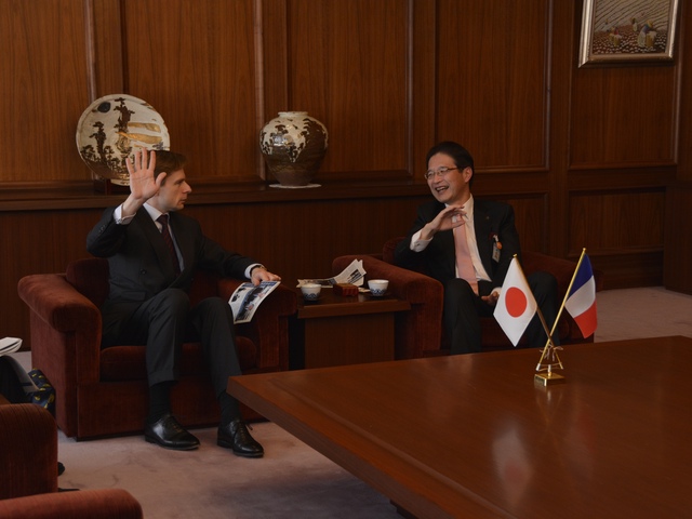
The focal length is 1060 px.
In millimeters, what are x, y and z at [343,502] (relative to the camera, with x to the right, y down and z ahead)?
(-9, 821, 3570)

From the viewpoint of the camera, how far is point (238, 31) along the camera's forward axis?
6.50 m

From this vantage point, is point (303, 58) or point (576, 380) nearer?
point (576, 380)

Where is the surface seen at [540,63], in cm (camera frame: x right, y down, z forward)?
(137, -138, 743)

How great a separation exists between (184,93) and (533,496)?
4.58 metres

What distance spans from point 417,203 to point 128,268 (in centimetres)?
260

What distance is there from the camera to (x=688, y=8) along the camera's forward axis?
7738 mm

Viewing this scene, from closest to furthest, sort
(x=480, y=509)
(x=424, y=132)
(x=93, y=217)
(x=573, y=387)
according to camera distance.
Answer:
(x=480, y=509) < (x=573, y=387) < (x=93, y=217) < (x=424, y=132)

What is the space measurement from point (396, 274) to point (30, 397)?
69.1 inches

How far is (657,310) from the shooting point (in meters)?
7.00

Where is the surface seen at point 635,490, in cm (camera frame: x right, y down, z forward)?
(65, 52, 236)

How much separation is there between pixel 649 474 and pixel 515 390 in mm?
854

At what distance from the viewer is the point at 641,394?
3.24 meters

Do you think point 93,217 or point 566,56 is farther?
point 566,56

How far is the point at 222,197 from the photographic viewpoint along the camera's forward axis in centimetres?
610

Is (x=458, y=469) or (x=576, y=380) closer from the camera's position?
(x=458, y=469)

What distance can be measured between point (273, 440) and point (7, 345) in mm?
1271

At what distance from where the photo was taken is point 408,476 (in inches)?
98.6

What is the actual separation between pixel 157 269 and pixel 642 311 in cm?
371

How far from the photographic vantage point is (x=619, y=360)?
3.71 meters

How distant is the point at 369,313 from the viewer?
468 cm

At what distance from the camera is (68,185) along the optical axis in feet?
20.3

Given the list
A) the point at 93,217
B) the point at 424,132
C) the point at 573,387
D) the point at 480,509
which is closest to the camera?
the point at 480,509
